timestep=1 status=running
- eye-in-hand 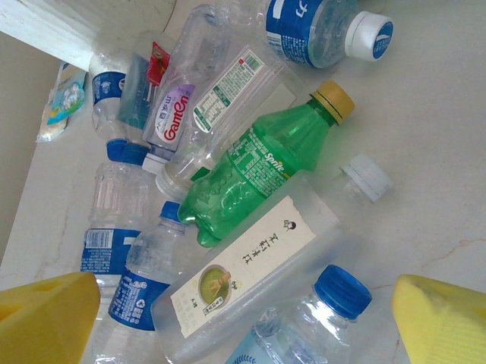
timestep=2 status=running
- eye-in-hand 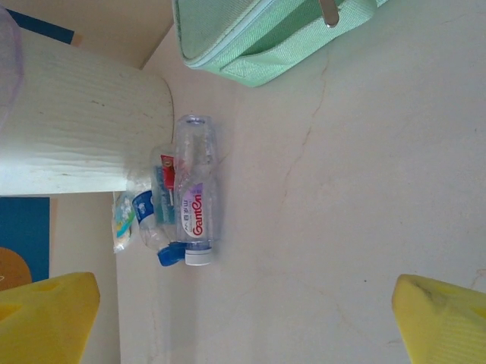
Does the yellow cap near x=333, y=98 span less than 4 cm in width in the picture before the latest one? yes
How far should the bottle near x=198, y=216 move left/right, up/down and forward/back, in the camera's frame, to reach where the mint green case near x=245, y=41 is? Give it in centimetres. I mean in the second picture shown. right: 5.4 cm, up: 15.7 cm, back: 10.4 cm
